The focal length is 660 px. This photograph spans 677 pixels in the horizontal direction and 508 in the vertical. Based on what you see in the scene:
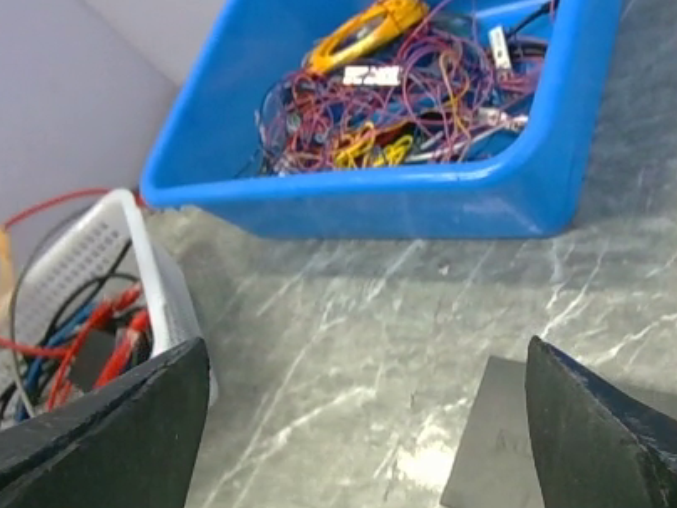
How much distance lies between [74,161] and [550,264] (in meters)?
0.653

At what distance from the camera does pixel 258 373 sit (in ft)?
1.914

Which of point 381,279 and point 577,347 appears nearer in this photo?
point 577,347

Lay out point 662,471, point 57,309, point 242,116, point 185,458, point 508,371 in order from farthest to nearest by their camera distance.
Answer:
1. point 57,309
2. point 242,116
3. point 508,371
4. point 185,458
5. point 662,471

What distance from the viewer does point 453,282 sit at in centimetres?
50.2

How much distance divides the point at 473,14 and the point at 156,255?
0.375 m

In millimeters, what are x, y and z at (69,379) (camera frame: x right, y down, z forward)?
(-263, 124, 660)

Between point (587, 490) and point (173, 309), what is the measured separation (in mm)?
537

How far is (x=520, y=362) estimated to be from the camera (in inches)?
15.97

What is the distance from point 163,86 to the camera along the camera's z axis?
975 mm

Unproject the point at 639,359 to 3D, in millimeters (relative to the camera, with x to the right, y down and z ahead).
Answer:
(184, 65, 388)

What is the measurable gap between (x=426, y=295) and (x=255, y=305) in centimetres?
18.9

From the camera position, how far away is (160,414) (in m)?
0.120

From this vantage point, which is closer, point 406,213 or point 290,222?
point 406,213

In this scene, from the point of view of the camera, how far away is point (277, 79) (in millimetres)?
699

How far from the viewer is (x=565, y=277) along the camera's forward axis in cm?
44.5

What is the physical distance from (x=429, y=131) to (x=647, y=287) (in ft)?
0.716

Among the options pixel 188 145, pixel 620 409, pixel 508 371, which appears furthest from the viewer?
pixel 188 145

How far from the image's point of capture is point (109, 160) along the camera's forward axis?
91.0 cm

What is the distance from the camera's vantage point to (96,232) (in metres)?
0.688

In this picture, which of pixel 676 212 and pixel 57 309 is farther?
pixel 57 309

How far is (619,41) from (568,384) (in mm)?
488

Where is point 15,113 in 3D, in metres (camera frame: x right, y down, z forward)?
(-0.386, -0.168, 0.822)
